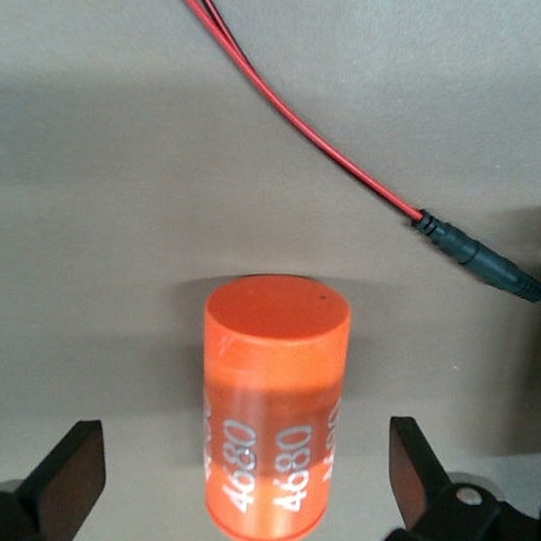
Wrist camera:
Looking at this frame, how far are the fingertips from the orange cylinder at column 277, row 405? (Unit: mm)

~29mm

